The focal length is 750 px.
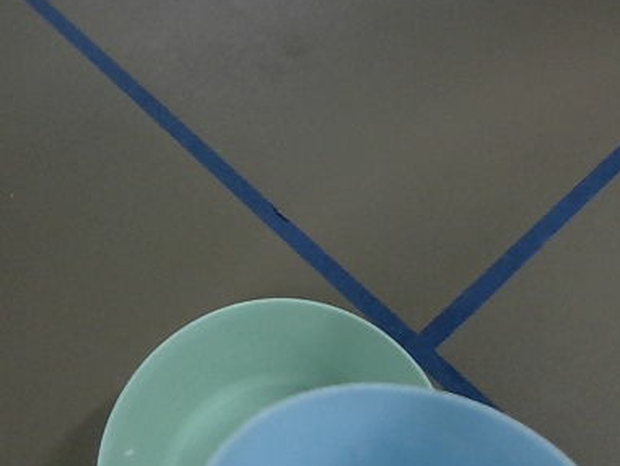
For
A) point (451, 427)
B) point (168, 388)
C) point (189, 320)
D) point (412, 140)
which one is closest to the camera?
point (451, 427)

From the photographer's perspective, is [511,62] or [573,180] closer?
[573,180]

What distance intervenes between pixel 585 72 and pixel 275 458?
300mm

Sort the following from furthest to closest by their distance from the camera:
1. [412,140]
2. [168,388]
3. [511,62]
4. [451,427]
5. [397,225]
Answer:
[511,62] → [412,140] → [397,225] → [168,388] → [451,427]

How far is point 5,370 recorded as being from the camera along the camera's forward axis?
0.310 m

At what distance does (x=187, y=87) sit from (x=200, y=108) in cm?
1.6

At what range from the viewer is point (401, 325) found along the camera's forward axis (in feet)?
1.046

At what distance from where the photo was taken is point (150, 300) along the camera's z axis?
32.5cm

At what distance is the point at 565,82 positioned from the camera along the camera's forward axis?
1.255ft

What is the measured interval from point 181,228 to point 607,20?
25.5 cm

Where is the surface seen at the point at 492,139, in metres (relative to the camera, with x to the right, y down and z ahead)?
(0.089, -0.046, 0.365)

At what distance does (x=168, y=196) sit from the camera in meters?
0.352

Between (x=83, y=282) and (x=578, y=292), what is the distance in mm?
214

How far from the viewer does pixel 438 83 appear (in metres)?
0.384

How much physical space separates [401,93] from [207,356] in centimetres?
17.0

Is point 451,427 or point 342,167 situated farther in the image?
point 342,167

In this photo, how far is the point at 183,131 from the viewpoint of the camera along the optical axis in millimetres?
372

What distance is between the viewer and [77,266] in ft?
1.097

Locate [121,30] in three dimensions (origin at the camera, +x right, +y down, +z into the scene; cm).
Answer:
(-10.3, -11.1, 40.8)

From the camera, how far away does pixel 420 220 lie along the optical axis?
34.2cm

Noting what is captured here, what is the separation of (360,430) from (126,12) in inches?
12.63

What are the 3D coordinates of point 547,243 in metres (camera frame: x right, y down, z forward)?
(0.106, 0.005, 0.335)
